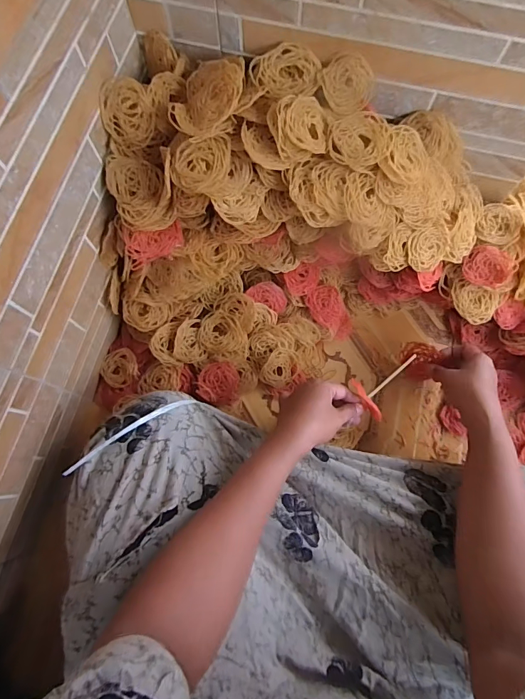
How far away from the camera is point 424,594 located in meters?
0.432

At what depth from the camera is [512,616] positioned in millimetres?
364

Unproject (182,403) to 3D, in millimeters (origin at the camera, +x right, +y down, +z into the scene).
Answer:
(-95, 63, 488)

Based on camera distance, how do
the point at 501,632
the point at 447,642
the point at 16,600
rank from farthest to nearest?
the point at 16,600, the point at 447,642, the point at 501,632

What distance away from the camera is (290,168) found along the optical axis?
0.428 m

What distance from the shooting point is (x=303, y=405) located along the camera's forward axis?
0.470 metres

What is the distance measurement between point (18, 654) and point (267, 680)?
359mm

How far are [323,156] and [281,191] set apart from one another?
2.23 inches

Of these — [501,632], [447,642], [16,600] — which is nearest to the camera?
[501,632]

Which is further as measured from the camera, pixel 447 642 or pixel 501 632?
pixel 447 642

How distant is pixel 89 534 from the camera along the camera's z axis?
40.4cm

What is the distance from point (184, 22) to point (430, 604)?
26.50 inches

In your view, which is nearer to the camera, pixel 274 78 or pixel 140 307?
pixel 274 78

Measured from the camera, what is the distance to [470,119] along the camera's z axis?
1.515 ft

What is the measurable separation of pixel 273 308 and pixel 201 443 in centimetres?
21.3

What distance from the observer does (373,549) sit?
0.467 metres

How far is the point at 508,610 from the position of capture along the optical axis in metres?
0.368

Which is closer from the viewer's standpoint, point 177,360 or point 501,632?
point 501,632

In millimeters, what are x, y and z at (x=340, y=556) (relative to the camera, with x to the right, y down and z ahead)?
(84, 222, 443)

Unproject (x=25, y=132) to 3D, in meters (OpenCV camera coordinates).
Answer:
(-0.197, -0.181, 0.339)

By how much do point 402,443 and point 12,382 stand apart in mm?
487

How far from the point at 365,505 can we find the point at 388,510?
26 mm

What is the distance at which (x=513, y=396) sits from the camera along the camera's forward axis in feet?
1.931
